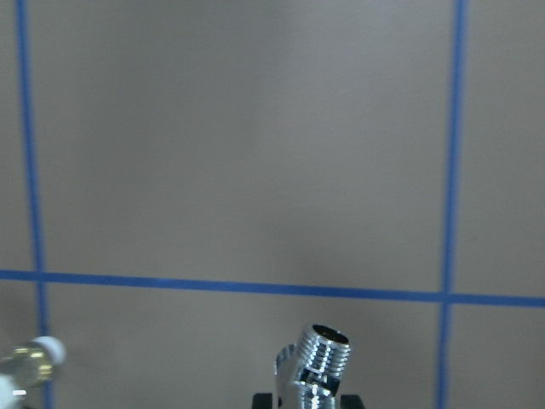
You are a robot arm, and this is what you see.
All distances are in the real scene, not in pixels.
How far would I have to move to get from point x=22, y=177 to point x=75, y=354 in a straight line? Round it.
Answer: 18 centimetres
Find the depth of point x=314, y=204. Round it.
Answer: 36 centimetres
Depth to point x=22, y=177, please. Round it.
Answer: 38 centimetres
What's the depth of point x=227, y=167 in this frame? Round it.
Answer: 37 centimetres
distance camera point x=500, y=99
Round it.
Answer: 34 centimetres
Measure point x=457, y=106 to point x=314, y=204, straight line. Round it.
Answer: 15 centimetres
